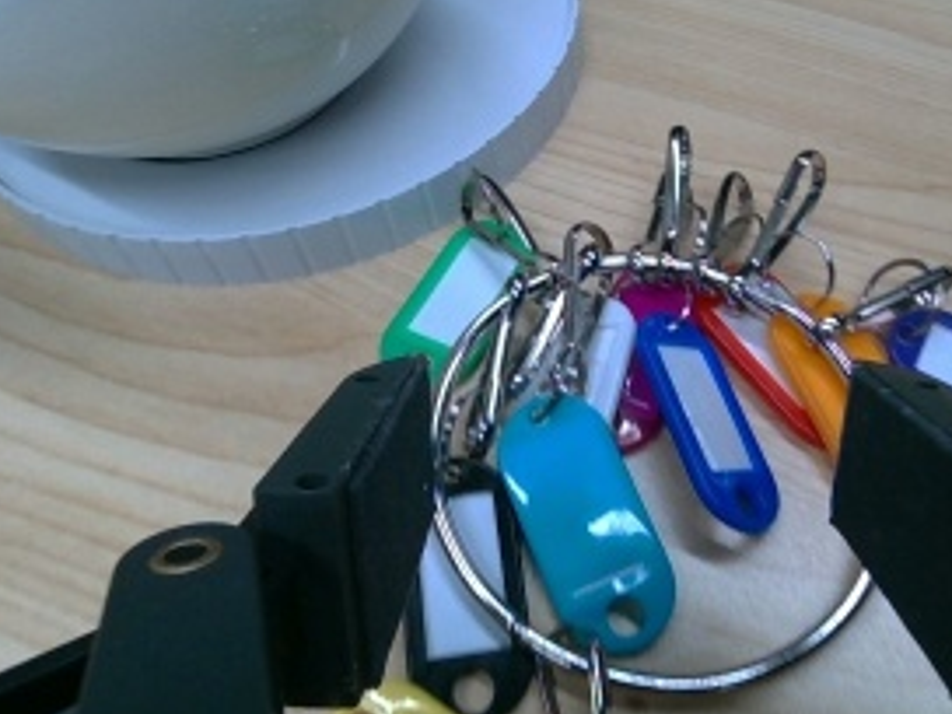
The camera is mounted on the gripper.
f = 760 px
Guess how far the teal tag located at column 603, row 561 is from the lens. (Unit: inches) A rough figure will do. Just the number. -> 5
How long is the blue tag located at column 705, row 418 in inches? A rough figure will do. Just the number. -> 2
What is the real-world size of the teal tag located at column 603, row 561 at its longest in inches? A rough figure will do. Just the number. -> 2
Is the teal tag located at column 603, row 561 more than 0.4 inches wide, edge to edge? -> yes
